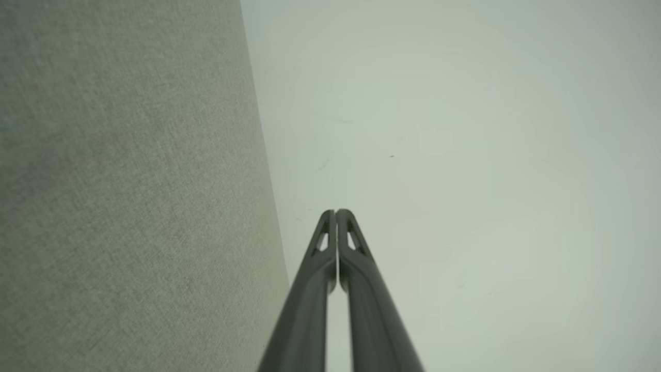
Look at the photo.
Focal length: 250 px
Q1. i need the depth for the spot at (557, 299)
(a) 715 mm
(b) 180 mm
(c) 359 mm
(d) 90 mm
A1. (a)

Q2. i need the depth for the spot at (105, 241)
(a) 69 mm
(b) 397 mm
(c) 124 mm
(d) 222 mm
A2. (c)

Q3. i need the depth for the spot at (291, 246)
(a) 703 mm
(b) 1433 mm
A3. (a)

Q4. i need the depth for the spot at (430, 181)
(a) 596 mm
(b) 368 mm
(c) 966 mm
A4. (a)

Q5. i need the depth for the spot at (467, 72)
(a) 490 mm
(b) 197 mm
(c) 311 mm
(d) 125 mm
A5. (a)

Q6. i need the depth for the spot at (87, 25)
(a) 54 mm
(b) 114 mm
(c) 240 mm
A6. (b)

